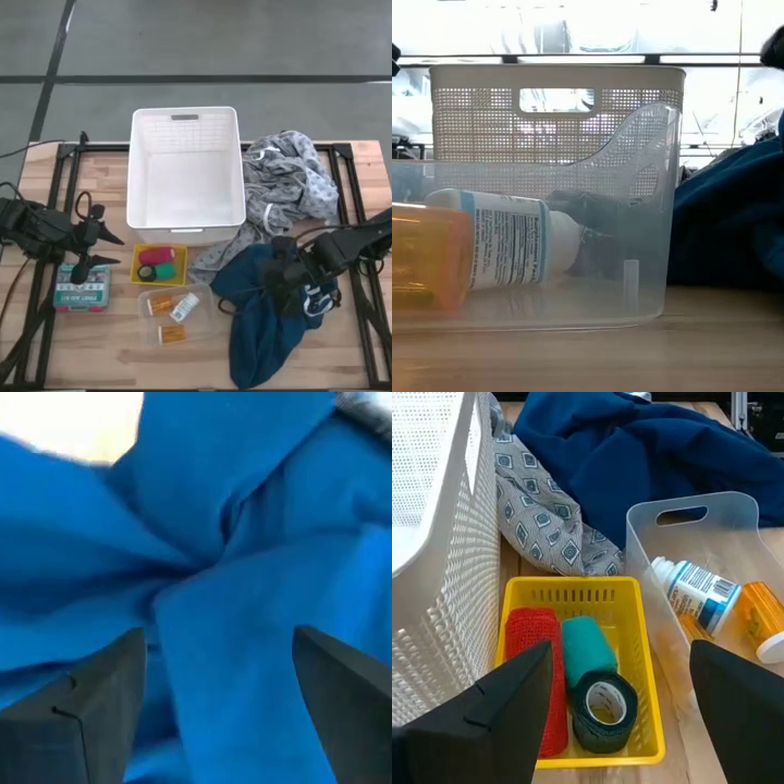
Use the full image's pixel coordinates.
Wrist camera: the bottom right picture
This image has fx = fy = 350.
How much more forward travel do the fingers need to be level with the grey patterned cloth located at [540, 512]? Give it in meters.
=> 0.239 m
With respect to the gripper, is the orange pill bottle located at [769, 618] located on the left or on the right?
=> right
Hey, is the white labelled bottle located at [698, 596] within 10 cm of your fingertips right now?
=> no
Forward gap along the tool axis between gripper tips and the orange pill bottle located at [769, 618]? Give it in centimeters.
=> 19.9 cm
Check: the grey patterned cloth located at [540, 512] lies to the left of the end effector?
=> yes
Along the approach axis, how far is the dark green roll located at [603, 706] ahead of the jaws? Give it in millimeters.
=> 117 mm
